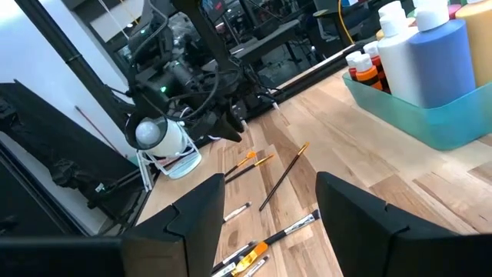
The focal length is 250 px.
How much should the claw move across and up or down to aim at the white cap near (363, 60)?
0.176 metres to the right; 0.032 metres up
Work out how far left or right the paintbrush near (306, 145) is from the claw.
0.094 metres to the right
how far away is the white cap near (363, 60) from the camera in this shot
0.416 metres
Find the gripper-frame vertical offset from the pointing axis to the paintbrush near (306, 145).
0.124 metres down
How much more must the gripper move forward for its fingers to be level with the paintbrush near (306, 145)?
0.348 metres
